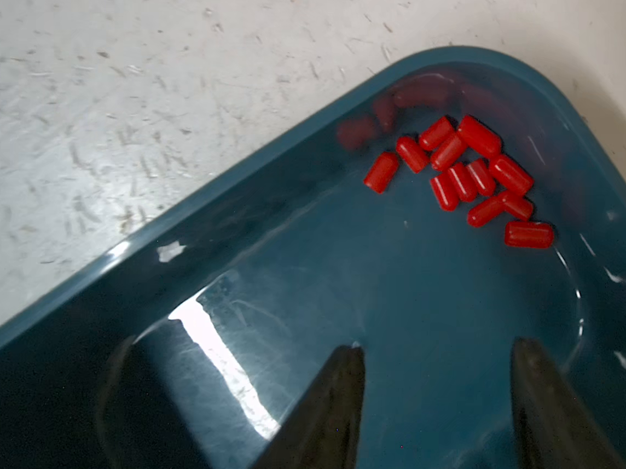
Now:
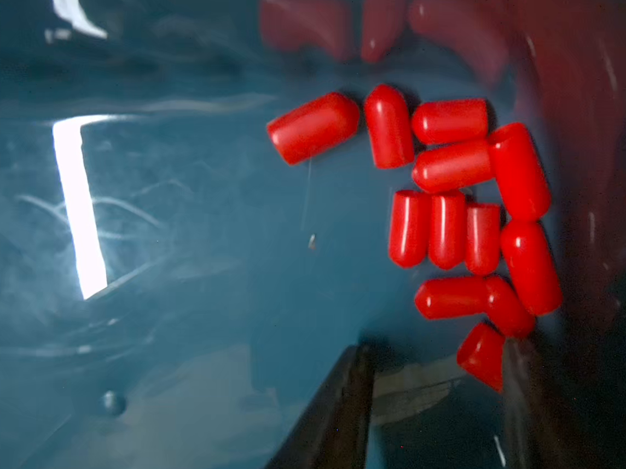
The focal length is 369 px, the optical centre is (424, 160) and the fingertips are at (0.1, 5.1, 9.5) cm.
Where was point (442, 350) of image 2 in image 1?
[496, 241]
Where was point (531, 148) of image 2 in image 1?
[477, 122]
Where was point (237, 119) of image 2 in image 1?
[350, 187]
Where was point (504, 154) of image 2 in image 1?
[465, 132]
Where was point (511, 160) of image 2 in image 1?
[469, 133]
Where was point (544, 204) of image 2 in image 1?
[494, 143]
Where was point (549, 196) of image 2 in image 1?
[499, 138]
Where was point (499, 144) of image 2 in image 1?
[460, 129]
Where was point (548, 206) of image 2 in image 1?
[502, 143]
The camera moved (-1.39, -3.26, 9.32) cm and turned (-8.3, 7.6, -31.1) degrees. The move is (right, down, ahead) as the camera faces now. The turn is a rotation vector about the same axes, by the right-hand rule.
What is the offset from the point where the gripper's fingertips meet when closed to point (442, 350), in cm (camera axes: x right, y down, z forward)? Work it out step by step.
In image 1: (496, 241)
Lens distortion: small
With the camera's turn undone = (496, 241) rotated by (8.3, -7.6, 31.1) degrees = (411, 200)
Shift in y = 200 − 350 = -150 px
Pixels from centre = 200 − 160 = 40 px
Depth = (focal length × move down − pixels from centre × move ahead) / shift = (369 × (-3.26) − 40 × 9.32) / (-150) = (-1202.94 − 372.8) / (-150) = -1575.74 / (-150) = 10.5 cm
Right of the camera ≈ 0.5 cm
Down from the camera ≈ 5.0 cm
From the fingertips = (right, down, depth) − fingertips = (0.5, 5.0, 10.5) − (0.1, 5.1, 9.5) = (0.4, -0.1, 1.0) cm
Between the fingers? maybe
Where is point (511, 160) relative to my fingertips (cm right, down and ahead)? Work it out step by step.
In image 1: (469, 133)
Lens distortion: small
With the camera's turn undone = (469, 133) rotated by (8.3, -7.6, 31.1) degrees = (444, 96)
Shift in x = 444 − 511 = -67 px
Pixels from centre = 444 − 424 = 20 px
Depth = (focal length × move right − pixels from centre × move ahead) / shift = (369 × (-1.39) − 20 × 9.32) / (-67) = (-512.91 − 186.4) / (-67) = -699.31 / (-67) = 10.4 cm
Right of the camera = (x − centre x) × depth / focal length = (511 − 424) × 10.4 / 369 = 2.5 cm
Down from the camera = (y − centre y) × depth / focal length = (160 − 160) × 10.4 / 369 = 0.0 cm
From the fingertips = (right, down, depth) − fingertips = (2.5, 0.0, 10.4) − (0.1, 5.1, 9.5) = (2.4, -5.1, 0.9) cm
Between the fingers? no
